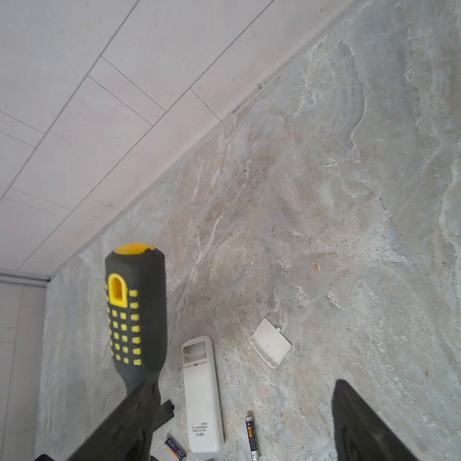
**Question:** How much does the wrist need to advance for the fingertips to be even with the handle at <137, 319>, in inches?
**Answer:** 1.3 in

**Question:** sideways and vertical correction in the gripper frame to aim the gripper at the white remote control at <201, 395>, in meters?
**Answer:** left by 0.045 m, down by 0.238 m

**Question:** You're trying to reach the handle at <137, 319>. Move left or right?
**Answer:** left

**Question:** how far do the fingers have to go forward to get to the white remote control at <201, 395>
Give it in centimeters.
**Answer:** 17.1 cm

